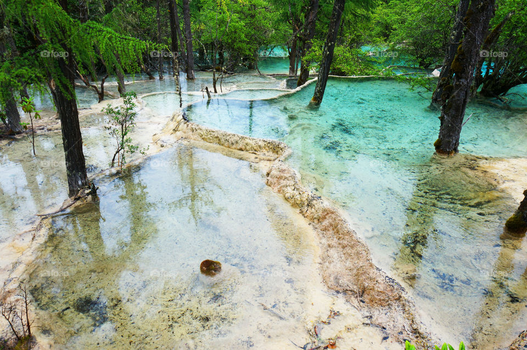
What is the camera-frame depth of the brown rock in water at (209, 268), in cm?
473.8
